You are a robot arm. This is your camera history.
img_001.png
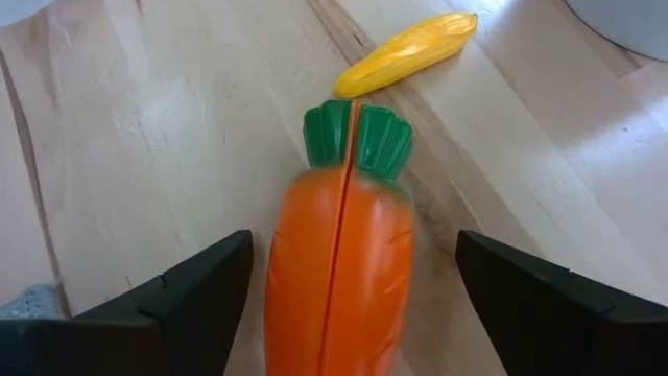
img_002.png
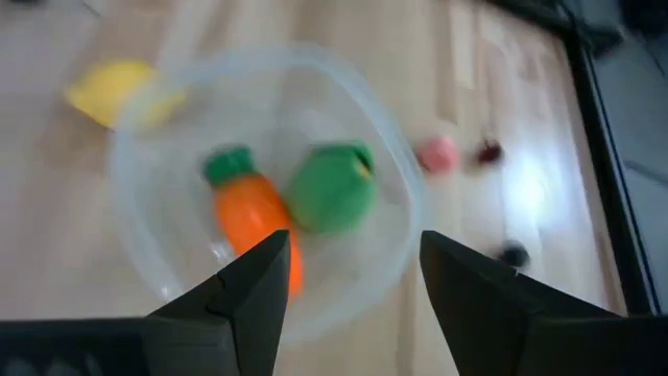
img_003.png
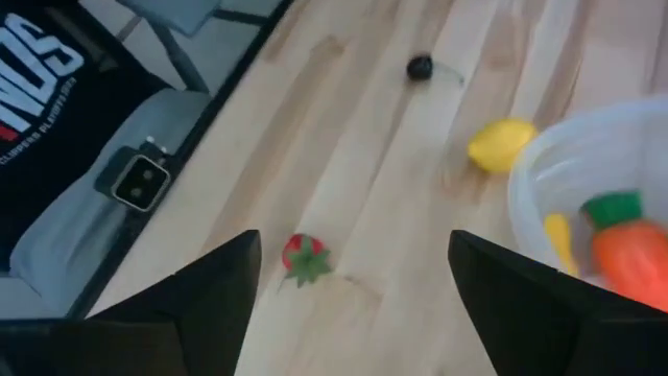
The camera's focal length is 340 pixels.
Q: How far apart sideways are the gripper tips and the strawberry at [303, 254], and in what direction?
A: Left: 34 mm.
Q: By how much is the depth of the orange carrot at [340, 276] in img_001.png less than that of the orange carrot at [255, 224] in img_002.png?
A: 116 mm.
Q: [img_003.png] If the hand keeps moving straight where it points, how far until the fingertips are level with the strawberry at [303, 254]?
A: 142 mm.
